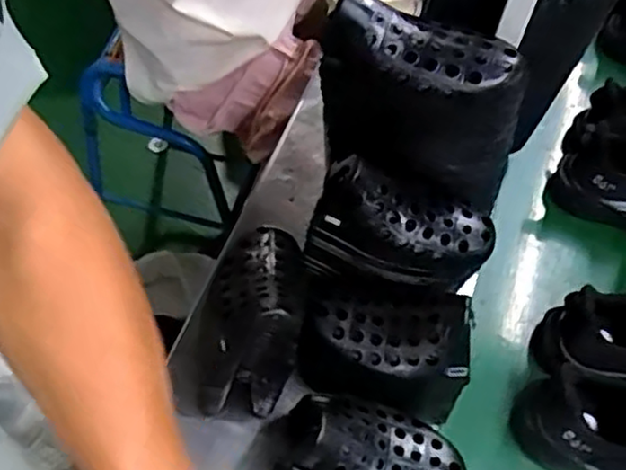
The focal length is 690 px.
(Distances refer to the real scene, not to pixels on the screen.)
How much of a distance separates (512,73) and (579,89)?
504 millimetres

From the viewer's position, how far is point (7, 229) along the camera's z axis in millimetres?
343

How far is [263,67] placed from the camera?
3.391ft

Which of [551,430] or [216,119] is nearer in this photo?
[551,430]

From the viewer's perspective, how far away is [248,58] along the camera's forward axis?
1.006 metres

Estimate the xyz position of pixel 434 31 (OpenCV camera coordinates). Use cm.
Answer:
(8.9, -14.9, 49.9)

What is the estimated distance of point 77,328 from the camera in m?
0.343

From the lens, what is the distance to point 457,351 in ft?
1.713

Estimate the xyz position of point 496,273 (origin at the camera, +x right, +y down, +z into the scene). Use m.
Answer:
(0.182, 0.038, 0.691)

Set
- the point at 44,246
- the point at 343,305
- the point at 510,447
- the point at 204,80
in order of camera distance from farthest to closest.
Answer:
1. the point at 204,80
2. the point at 510,447
3. the point at 343,305
4. the point at 44,246

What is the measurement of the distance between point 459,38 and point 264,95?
573mm

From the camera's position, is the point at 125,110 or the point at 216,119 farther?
the point at 125,110

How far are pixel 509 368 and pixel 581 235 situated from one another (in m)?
0.204

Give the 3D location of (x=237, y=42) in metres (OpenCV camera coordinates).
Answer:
(-0.111, -0.283, 1.003)

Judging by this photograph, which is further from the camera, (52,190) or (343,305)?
(343,305)

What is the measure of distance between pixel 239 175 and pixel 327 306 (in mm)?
1102

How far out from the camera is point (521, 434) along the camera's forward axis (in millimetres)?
603

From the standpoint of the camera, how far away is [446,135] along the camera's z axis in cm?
52.1

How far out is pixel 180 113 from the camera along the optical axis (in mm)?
1088

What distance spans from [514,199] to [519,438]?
0.851 ft

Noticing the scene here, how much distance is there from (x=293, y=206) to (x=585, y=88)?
1.590 feet

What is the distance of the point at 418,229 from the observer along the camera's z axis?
0.524 m

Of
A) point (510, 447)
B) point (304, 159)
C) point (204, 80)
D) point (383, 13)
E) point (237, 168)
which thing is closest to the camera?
point (383, 13)
